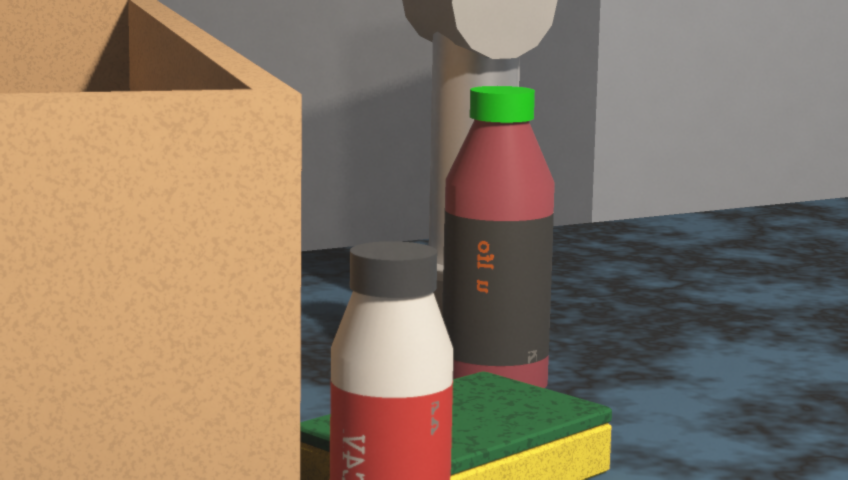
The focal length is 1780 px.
Q1. nearer the camera? pixel (527, 57) or the bottle near (391, 370)
Answer in a sentence.
A1. Comparing pixel (527, 57) and the bottle near (391, 370), the smaller distance from the camera belongs to the bottle near (391, 370).

Q2. Compute the depth of pixel (37, 448) in camera coordinates. [millimetres] Tell me briefly.
A2. Pixel (37, 448) is at a depth of 580 millimeters.

Q3. Is the separation between pixel (439, 72) and the camera under 710 millimeters? Reply YES or NO.
A3. NO

Q4. What's the camera-distance offset of pixel (577, 164) beyond pixel (473, 132), in millimetres? Answer in a sentence.
A4. The depth of pixel (577, 164) exceeds that of pixel (473, 132) by 1366 millimeters.

Q5. Does the gap between the lens and pixel (346, 220) exceed 6000 millimeters? Reply YES or NO.
A5. NO

Q6. distance camera pixel (331, 414)
[millimetres] Tell me briefly.
A6. From the lens, pixel (331, 414) is about 618 millimeters away.

Q7. How far are pixel (473, 132) and the bottle near (391, 370) from each other, in millimetres? Answer in a sentence.
A7. As the crow flies, pixel (473, 132) to the bottle near (391, 370) is 247 millimeters.

Q8. How far apart, point to point, are pixel (346, 220) and pixel (331, 414), in millimetres? Answer in a sentence.
A8. A string stretched from pixel (346, 220) to pixel (331, 414) would measure 3202 millimeters.

